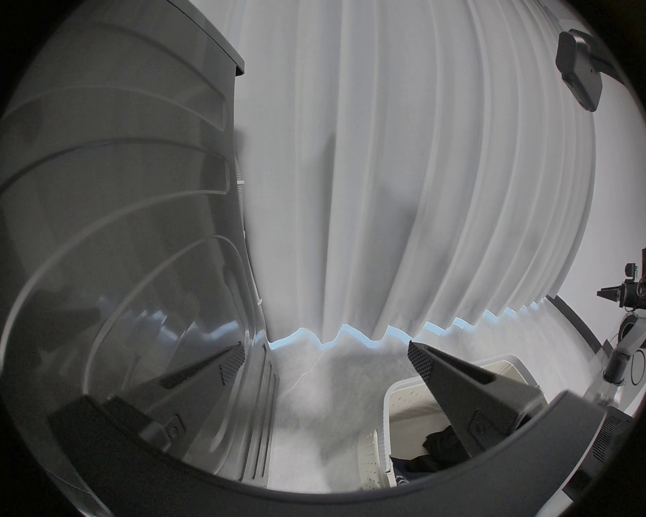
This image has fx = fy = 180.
<question>please estimate depth for point (x=292, y=418)
Roughly is fine. Reply in plain English.</question>
<answer>Relative to the camera, point (x=292, y=418) sits at a depth of 43 cm.</answer>
<question>What is the direct line distance between point (x=409, y=330) and the basket at (x=396, y=405)? Roughly is fine. Reply in plain English.</question>
<answer>A string stretched from point (x=409, y=330) to the basket at (x=396, y=405) would measure 45 cm.</answer>
<question>Q: distance between point (x=292, y=418) and point (x=398, y=175)? Roughly is fine. Reply in plain English.</question>
<answer>The vector from point (x=292, y=418) to point (x=398, y=175) has a length of 79 cm.</answer>
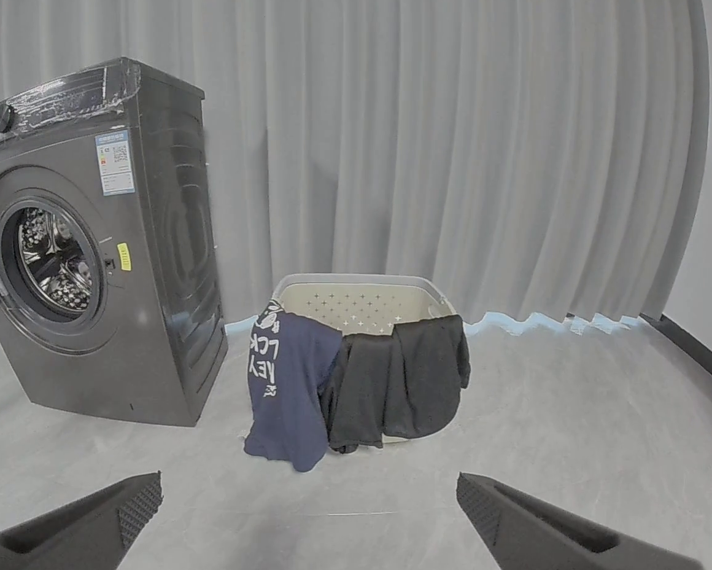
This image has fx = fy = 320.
<question>please estimate depth for the basket at (x=361, y=303)
Roughly is fine. Reply in plain English.</question>
<answer>Relative to the camera, the basket at (x=361, y=303) sits at a depth of 85 cm.</answer>
<question>What is the direct line distance between the shirt at (x=282, y=379) and the basket at (x=361, y=303)? Roughly is fine. Reply in plain English.</question>
<answer>A string stretched from the shirt at (x=282, y=379) to the basket at (x=361, y=303) would measure 34 cm.</answer>
<question>Q: distance between point (x=534, y=109) and point (x=522, y=504)? Roughly is fine. Reply in plain English.</question>
<answer>The vector from point (x=534, y=109) to point (x=522, y=504) has a length of 131 cm.</answer>
